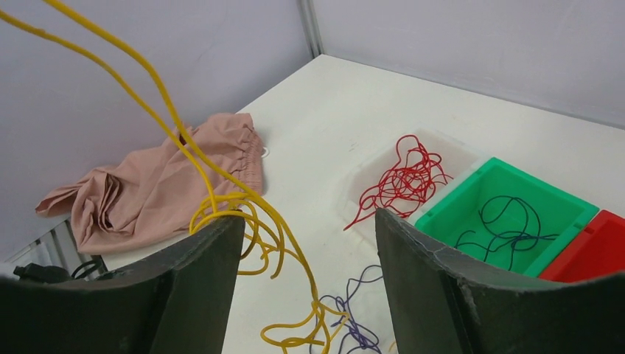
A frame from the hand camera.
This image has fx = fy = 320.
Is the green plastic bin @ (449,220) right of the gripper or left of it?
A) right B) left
A

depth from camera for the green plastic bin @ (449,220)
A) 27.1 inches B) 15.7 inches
B

